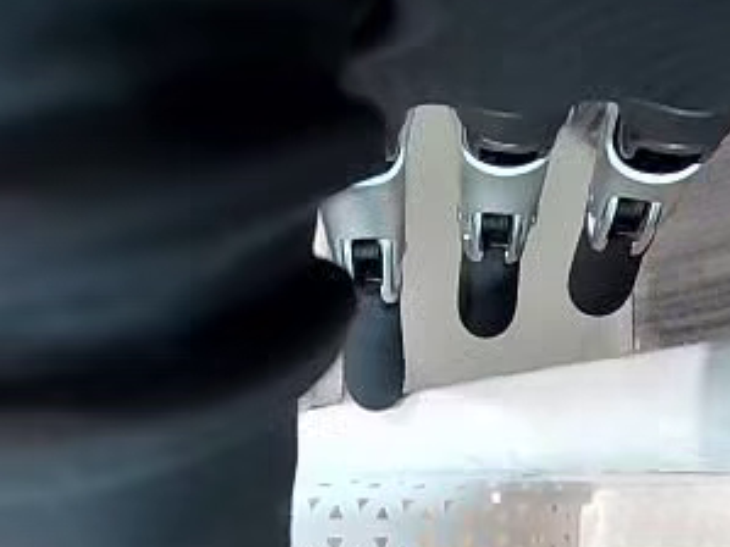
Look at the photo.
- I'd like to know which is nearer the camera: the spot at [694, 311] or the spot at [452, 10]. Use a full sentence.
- Of the spot at [694, 311] and the spot at [452, 10], nearest the camera position is the spot at [452, 10].
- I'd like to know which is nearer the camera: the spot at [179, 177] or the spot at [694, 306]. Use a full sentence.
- Of the spot at [179, 177] and the spot at [694, 306], nearest the camera position is the spot at [179, 177].
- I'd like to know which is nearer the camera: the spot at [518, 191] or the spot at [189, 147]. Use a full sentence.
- Of the spot at [518, 191] and the spot at [189, 147], nearest the camera position is the spot at [189, 147].
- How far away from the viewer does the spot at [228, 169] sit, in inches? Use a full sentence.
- The z-distance from the camera to the spot at [228, 169] is 2 inches.
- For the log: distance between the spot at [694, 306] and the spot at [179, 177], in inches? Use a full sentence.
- The Euclidean distance from the spot at [694, 306] to the spot at [179, 177] measures 31 inches.
